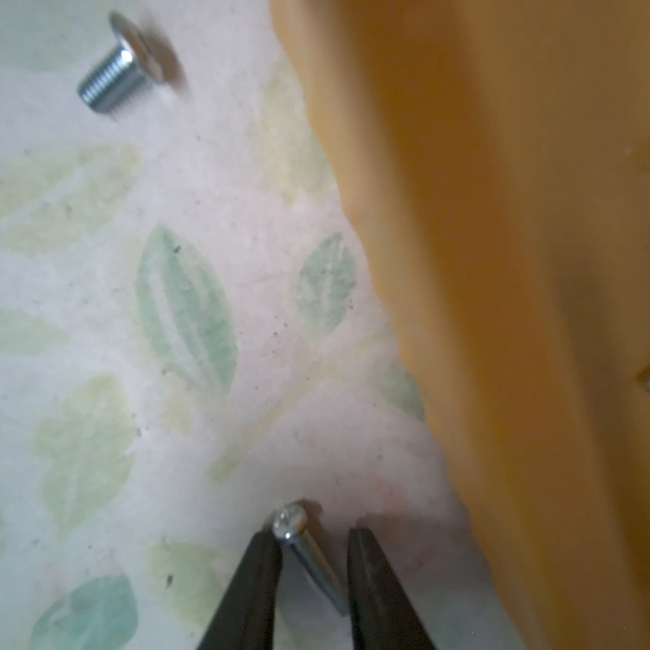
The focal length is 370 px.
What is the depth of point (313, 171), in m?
0.08
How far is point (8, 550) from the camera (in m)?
0.09
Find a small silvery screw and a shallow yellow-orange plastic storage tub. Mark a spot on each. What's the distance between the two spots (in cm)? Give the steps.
Small silvery screw: at (290, 524), depth: about 9.5 cm
Shallow yellow-orange plastic storage tub: at (553, 255), depth: about 9.4 cm
Gap across the image: about 9.4 cm
Depth gap = 9.5 - 9.4 = 0.1 cm
Distance = sqrt(gap across the image^2 + depth gap^2) = sqrt(9.4^2 + 0.1^2) = 9.4 cm
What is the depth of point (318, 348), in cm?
9.1
